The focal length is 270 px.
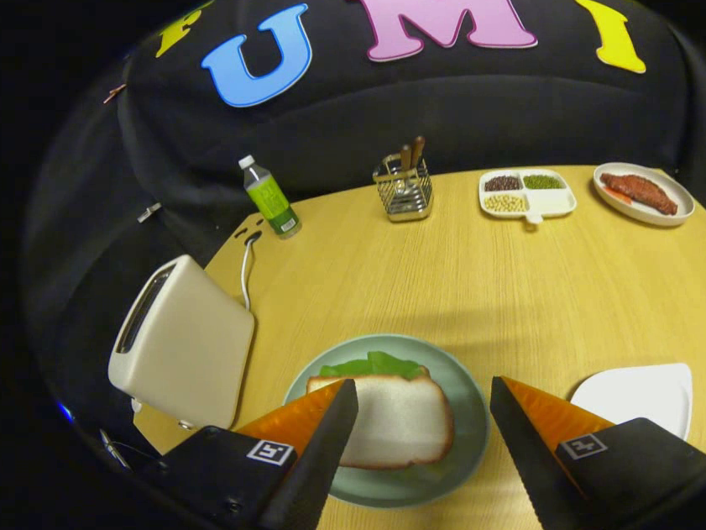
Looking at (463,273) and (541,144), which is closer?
(463,273)

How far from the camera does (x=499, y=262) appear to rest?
320mm

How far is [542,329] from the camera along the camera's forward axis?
0.740 feet

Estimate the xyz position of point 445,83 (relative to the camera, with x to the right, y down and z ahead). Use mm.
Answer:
(158, -447, 439)

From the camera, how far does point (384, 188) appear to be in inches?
17.41

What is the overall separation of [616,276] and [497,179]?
12.14 inches

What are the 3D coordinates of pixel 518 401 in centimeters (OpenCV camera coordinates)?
(7.1, 7.2, 9.4)

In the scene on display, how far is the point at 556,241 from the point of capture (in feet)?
0.983

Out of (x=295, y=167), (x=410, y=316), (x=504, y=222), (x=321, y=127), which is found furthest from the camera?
(x=295, y=167)

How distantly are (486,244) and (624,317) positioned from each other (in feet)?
0.728

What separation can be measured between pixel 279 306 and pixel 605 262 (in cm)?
48.5

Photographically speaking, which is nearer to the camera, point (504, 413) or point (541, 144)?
point (504, 413)

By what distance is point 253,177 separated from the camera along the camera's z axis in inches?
20.65

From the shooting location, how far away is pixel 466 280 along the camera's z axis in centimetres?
32.2

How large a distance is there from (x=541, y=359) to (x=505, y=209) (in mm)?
274

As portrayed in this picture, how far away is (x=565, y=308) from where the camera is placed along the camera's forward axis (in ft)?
0.749

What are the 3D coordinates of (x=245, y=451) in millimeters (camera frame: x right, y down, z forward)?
(-43, 70, 67)

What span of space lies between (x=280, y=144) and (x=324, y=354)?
0.640 m

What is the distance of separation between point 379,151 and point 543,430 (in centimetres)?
67.2

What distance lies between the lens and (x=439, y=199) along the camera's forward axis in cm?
49.4

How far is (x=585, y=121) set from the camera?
14.52 inches

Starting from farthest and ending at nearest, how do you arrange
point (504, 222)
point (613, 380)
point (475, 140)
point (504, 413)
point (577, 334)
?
point (475, 140) > point (504, 222) > point (577, 334) > point (613, 380) > point (504, 413)

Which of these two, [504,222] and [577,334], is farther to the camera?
[504,222]
